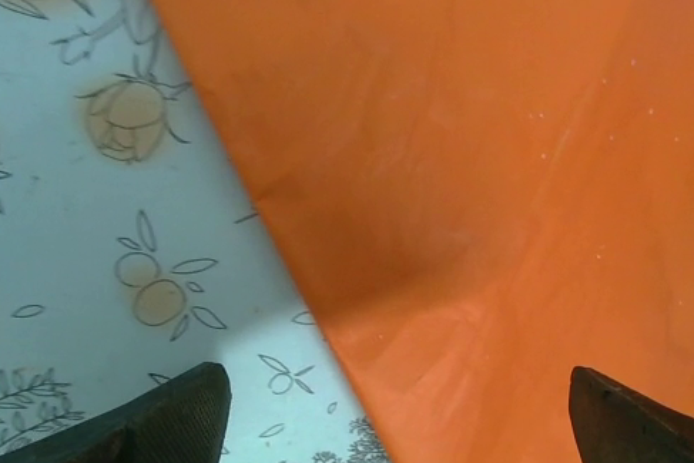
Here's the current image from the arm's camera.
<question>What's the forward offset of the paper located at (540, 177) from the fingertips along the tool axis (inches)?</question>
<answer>2.9 in.</answer>
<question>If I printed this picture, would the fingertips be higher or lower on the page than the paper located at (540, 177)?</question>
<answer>Lower.</answer>
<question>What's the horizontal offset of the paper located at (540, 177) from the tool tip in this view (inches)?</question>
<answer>Right 1.9 in.</answer>
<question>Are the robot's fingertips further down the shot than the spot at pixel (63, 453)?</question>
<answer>No.</answer>
